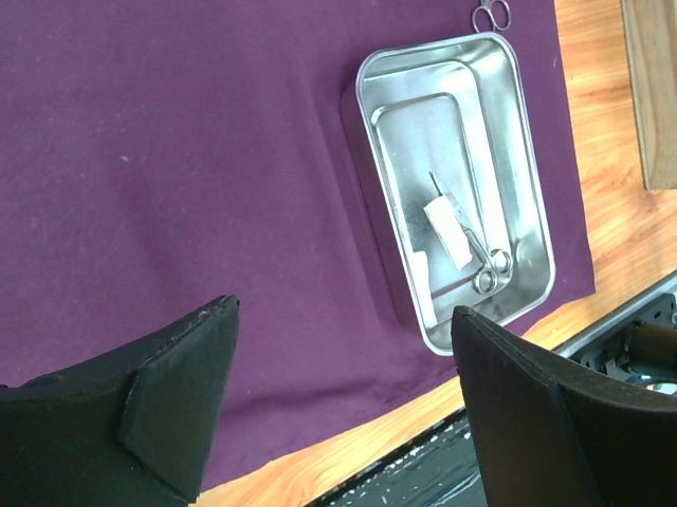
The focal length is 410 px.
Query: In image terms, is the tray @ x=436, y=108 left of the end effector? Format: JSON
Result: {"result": false}
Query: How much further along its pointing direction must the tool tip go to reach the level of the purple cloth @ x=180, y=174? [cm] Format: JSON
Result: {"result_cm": 13.7}
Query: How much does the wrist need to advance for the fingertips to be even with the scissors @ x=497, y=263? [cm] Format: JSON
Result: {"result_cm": 18.0}
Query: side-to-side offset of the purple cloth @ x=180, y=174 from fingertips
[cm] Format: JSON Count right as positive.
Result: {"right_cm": -11.4}
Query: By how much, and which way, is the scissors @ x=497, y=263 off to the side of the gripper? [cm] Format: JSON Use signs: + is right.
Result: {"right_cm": 14.8}
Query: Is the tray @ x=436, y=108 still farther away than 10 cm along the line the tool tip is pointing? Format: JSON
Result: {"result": true}
